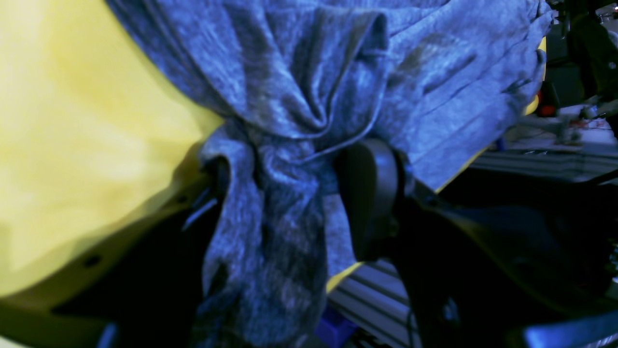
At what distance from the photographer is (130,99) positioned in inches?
3.69

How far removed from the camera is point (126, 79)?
9.1 centimetres

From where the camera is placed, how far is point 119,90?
0.092 metres
